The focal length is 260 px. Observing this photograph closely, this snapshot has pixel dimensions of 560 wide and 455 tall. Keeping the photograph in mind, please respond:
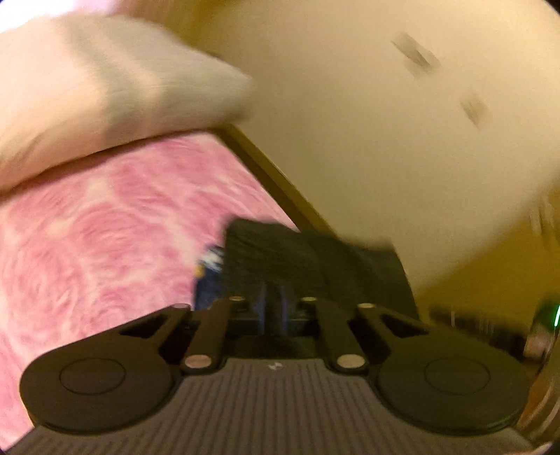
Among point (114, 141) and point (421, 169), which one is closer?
point (114, 141)

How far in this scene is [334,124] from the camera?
48.00 inches

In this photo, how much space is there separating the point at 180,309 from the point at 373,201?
1263 mm

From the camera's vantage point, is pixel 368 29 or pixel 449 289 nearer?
pixel 368 29

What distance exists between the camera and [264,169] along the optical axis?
1.545m

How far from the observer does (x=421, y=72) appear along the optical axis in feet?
2.912

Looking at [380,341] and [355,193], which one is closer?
[380,341]

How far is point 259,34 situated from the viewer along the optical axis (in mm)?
1255

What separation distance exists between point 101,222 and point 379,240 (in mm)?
1250

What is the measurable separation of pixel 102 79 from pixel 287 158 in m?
1.199

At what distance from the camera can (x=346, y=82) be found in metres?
1.105

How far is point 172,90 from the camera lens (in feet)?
1.247

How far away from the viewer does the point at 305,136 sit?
133.4 cm

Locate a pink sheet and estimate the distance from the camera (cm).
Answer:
(98, 224), 30.2 cm

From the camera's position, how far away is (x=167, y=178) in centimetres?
40.9

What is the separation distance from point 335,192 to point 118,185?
3.746ft

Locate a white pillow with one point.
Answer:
(115,87)

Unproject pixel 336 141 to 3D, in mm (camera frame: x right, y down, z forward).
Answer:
(311, -412, 1243)

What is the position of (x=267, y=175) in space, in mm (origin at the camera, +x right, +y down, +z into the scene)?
(-41, -283, 1525)
